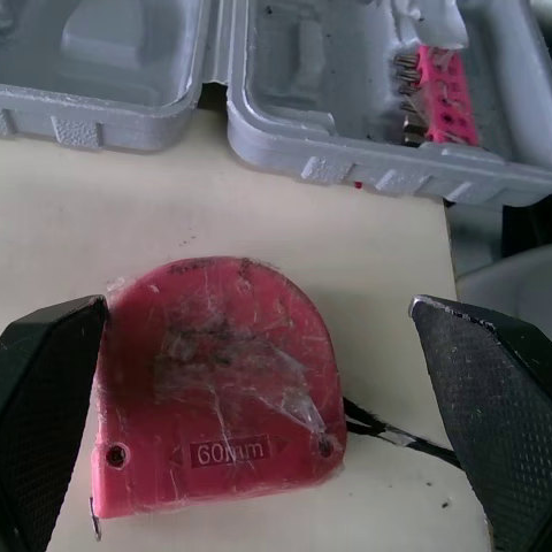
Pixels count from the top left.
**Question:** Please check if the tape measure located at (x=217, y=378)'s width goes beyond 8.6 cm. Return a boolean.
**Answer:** false

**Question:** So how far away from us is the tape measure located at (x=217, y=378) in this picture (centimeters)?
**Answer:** 9.9

